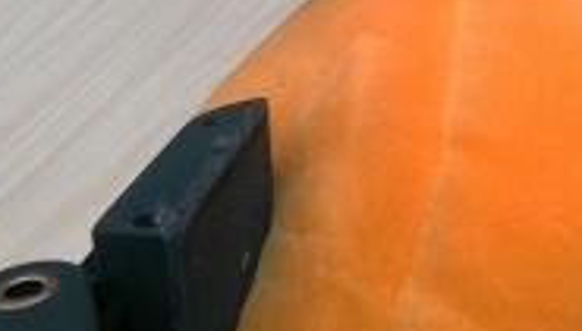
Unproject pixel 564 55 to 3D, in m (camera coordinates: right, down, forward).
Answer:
(0.037, -0.015, 0.087)

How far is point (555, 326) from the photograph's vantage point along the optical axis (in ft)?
0.242

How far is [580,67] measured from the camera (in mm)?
87

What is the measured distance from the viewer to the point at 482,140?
82 mm

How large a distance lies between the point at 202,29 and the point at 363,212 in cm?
23.4

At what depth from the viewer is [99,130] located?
273 mm

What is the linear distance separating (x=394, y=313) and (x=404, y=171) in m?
0.017

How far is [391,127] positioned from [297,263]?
2.0cm

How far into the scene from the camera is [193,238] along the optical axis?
0.072m

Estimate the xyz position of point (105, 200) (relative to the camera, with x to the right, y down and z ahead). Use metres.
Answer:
(-0.060, 0.011, 0.248)

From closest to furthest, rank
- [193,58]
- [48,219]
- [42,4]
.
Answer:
1. [48,219]
2. [193,58]
3. [42,4]

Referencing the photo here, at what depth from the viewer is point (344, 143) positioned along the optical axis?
0.293ft

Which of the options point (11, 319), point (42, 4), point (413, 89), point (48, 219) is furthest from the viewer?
point (42, 4)

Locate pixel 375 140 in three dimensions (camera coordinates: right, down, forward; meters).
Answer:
(0.011, -0.003, 0.087)

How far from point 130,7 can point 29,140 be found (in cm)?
8.4

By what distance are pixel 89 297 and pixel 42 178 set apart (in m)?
0.204

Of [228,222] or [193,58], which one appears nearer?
[228,222]

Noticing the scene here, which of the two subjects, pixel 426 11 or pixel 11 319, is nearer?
pixel 11 319

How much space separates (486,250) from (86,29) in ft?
0.912

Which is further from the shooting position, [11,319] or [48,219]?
[48,219]

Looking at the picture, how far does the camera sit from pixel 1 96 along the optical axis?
0.990 feet

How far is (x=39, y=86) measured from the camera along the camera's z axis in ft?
0.987

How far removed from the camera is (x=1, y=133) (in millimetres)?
285
